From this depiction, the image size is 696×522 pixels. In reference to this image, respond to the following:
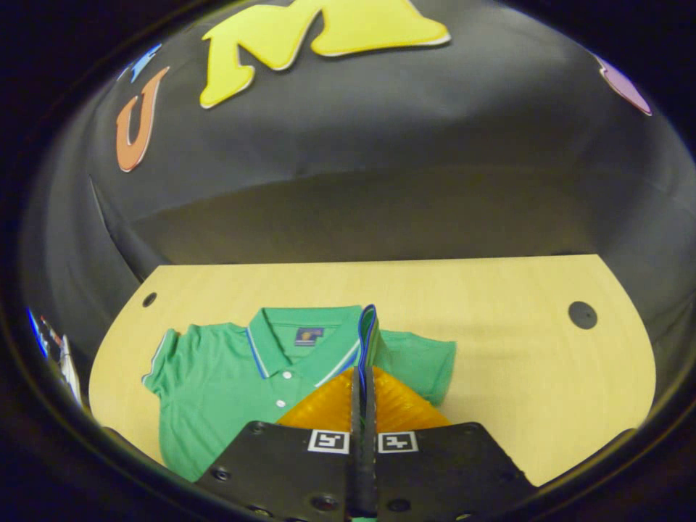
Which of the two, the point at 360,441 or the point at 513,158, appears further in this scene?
the point at 513,158

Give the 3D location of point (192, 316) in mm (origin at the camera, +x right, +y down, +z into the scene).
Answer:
(-286, 111, 342)

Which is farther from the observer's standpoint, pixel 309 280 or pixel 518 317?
pixel 309 280

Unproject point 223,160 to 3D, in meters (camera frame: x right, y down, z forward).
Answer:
(-0.180, -0.162, 0.267)

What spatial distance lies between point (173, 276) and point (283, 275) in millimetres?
349

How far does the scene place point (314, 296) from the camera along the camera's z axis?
0.342m

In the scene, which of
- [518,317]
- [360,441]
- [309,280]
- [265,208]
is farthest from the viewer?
[309,280]

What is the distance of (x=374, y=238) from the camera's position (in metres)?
0.336

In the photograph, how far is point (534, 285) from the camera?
26.0cm

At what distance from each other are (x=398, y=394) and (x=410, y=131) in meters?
0.251

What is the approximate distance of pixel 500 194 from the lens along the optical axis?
0.230 metres

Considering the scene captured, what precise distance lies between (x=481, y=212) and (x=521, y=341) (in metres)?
0.193

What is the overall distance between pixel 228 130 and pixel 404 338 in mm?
378

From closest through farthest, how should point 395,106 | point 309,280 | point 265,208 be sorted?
point 395,106 → point 265,208 → point 309,280

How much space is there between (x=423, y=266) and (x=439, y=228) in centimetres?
8.1

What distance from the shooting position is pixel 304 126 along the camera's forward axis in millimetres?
217

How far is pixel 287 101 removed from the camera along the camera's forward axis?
0.649 ft

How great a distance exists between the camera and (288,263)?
42.4 centimetres

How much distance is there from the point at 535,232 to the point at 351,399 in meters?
0.352

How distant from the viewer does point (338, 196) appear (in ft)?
0.922

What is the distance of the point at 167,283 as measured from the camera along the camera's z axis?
1.481 ft

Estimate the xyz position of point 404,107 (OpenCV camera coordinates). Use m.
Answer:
(0.052, -0.175, 0.179)

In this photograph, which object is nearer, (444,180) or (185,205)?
(444,180)
